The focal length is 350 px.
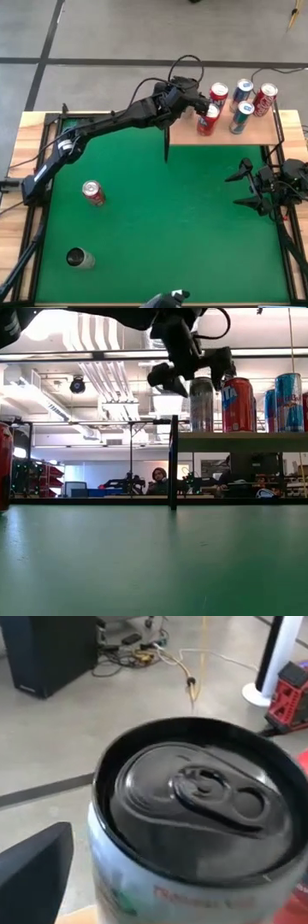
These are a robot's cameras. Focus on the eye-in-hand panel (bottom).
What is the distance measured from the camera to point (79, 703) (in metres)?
2.25

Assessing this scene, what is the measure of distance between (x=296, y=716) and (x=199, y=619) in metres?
1.86

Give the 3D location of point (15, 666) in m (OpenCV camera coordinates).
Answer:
(-0.875, -0.656, 2.215)

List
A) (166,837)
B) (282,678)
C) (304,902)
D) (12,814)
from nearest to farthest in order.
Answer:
1. (166,837)
2. (304,902)
3. (12,814)
4. (282,678)

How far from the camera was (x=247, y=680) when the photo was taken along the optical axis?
2.63 m

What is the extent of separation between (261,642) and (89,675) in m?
1.65

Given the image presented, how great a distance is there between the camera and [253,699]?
240.5 cm

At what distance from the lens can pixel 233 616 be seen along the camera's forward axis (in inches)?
140.81

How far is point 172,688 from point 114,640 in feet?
2.95

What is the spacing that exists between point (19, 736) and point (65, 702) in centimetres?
41.4

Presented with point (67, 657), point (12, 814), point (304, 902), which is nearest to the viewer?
point (304, 902)

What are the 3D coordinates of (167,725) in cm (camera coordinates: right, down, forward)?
(0.4, -1.4, 11.1)

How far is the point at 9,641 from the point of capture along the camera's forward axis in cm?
210.4

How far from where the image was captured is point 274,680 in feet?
7.46

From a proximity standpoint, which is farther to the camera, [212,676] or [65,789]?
[212,676]

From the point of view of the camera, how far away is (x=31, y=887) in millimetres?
78

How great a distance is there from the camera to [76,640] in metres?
2.32

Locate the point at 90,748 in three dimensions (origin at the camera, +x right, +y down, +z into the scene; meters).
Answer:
(-0.341, -0.113, 1.898)

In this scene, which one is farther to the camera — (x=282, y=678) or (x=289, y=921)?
(x=282, y=678)

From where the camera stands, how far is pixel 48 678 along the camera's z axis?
87.01 inches

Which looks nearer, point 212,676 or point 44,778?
point 44,778

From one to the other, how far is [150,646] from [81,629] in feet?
2.52

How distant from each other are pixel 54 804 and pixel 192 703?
3.894 feet
